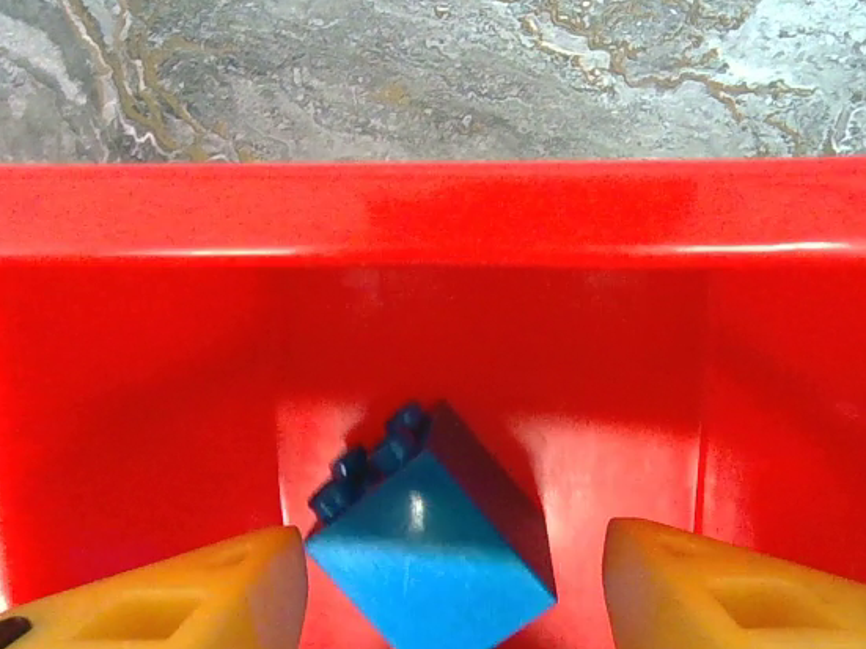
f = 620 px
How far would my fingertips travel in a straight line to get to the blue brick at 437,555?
31 mm
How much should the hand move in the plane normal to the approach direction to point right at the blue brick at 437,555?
left 3 mm, down 23 mm
